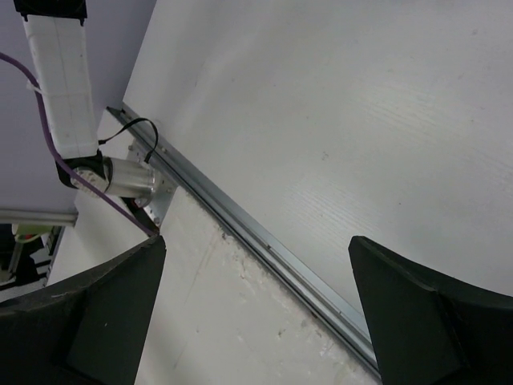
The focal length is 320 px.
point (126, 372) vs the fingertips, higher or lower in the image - lower
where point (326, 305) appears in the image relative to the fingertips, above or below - below
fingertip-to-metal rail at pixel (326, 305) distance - 21.2 cm
